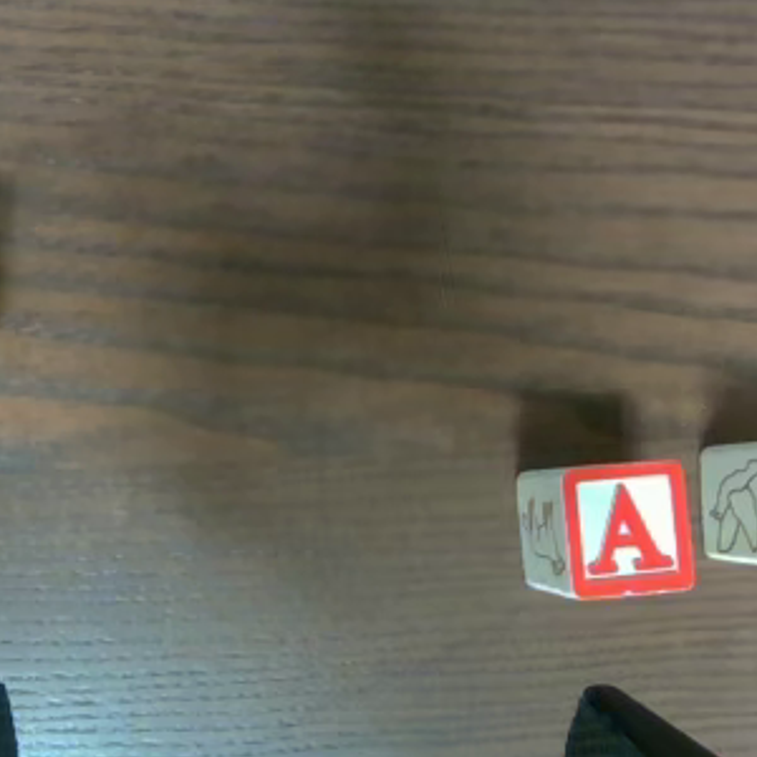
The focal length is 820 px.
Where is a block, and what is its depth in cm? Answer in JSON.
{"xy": [606, 526], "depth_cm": 18.6}
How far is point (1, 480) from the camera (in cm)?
20.5
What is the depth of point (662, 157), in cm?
22.6
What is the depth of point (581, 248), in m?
0.222
